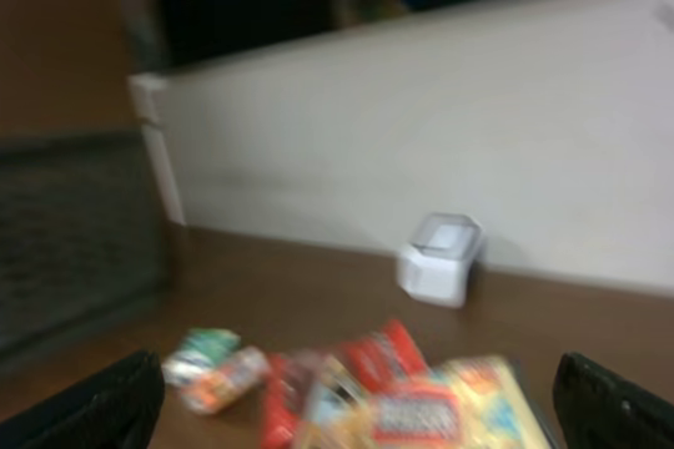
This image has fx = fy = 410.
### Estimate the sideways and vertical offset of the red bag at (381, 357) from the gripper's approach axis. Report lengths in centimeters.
right: 2.3 and down: 22.3

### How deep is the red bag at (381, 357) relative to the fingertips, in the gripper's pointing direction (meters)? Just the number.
0.245

